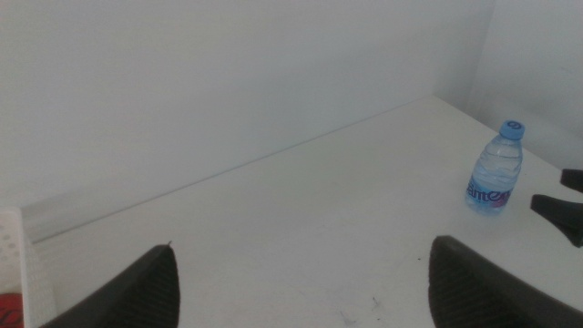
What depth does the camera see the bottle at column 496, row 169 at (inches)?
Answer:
about 24.1 inches
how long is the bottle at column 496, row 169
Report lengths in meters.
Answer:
about 0.156 meters
